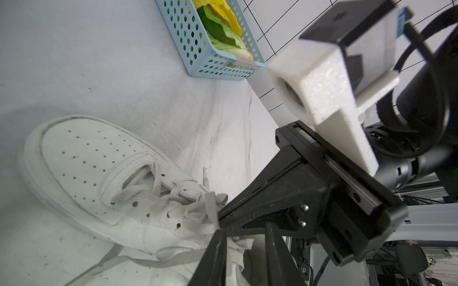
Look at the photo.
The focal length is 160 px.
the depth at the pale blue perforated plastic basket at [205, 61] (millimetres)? Approximately 283 mm
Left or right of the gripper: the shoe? Left
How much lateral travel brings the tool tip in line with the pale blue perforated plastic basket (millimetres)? Left 55 mm
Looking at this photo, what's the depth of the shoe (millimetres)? Approximately 128 mm
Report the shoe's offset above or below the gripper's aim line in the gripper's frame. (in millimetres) Up 7 mm
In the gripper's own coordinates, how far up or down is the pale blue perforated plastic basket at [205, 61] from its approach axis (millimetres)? Up 82 mm
